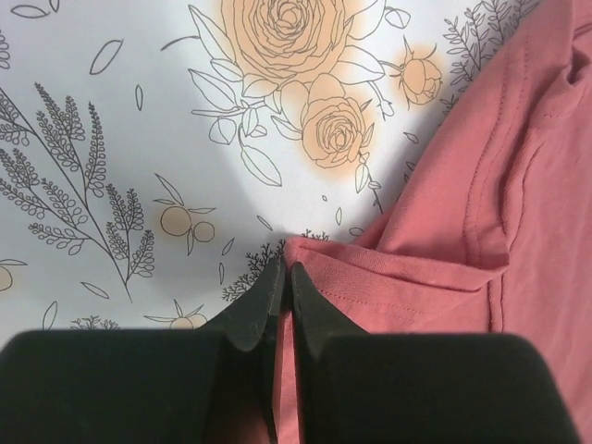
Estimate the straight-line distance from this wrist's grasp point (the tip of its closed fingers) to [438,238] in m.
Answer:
0.072

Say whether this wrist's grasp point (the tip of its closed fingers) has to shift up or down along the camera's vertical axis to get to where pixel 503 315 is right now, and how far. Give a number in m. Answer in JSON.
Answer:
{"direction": "down", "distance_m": 0.034}

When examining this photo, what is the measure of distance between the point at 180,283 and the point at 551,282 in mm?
204

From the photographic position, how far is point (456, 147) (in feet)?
0.466

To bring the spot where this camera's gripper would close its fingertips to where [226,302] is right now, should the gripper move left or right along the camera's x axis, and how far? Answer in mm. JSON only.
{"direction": "left", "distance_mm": 25}

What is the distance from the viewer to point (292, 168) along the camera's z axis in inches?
5.36

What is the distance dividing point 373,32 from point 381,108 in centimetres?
2.7

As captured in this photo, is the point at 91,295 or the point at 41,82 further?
the point at 91,295

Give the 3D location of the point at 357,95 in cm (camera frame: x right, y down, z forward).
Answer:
(2.5, -4.8, 13.3)

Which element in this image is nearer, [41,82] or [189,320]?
[41,82]

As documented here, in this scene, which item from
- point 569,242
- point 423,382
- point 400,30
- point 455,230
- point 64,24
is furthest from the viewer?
point 569,242

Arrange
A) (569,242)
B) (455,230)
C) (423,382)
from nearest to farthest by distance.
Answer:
(423,382) → (455,230) → (569,242)

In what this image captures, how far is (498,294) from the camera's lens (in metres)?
0.196

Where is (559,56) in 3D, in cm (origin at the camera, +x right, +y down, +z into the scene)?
(10.3, -6.4, 13.6)

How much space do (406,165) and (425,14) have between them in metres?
0.055

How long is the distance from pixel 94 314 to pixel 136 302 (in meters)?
0.015

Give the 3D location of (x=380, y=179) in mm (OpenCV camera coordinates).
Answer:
(38, -19, 151)

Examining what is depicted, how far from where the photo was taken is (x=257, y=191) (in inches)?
5.33

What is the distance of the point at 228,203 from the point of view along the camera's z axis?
0.438 ft

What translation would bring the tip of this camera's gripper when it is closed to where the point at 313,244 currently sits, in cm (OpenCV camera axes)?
(1.1, -1.0, 0.0)

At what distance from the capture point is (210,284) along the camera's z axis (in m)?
0.145

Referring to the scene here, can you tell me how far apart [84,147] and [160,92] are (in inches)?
1.15

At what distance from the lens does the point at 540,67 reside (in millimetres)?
137

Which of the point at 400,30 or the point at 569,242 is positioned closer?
the point at 400,30

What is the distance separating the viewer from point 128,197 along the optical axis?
12.1 centimetres

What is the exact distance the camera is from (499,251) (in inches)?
6.69

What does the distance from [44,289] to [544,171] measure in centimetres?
21.3
